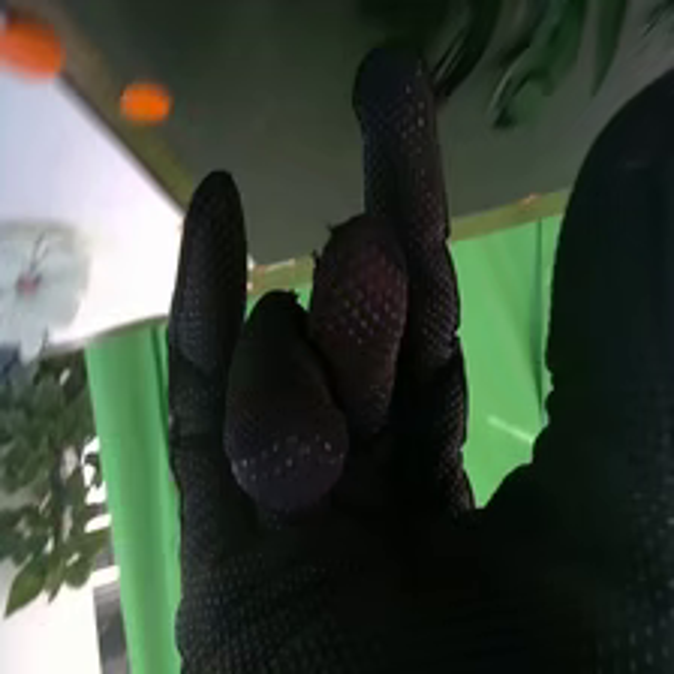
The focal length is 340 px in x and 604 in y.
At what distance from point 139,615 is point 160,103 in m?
1.437

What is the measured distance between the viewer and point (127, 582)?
1213 millimetres

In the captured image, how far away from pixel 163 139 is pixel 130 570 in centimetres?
139.2

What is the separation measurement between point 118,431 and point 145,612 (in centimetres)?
38.2

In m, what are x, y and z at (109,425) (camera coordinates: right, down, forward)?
(-0.822, 0.183, 1.203)

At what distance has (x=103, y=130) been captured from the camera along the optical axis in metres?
0.109

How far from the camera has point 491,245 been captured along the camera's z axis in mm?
1080

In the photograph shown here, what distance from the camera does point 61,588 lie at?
8.313 feet

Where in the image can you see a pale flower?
(31, 287)

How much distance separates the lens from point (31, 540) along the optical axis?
7.832 ft

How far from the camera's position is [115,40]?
0.085 metres

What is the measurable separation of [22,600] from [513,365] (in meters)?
3.211

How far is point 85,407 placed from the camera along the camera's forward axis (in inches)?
98.00

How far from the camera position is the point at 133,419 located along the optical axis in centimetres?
122.2

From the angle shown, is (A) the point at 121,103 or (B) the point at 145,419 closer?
(A) the point at 121,103

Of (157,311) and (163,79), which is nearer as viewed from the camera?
(163,79)

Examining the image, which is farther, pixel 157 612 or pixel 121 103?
pixel 157 612

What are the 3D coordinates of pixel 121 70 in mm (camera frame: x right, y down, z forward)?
(-60, -41, 93)
